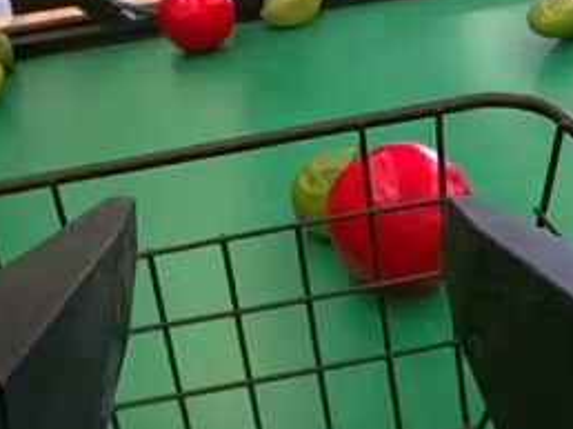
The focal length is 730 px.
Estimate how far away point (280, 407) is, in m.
0.285
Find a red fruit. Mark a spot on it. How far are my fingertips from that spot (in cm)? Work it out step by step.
Where the fingertips would meet: pixel (310, 243), depth ≈ 10.9 cm
Red fruit: pixel (194, 7), depth ≈ 65.2 cm
Ahead = object depth − fingertip depth = 65.2 − 10.9 = 54.3 cm
Right of the fingertips ≈ -5.1 cm
Down from the fingertips ≈ -11.9 cm
Total distance = √(ahead² + right² + down²) = √(54.3² + (-5.1)² + (-11.9)²) = 55.8 cm
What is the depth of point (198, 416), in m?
0.289
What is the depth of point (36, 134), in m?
0.576
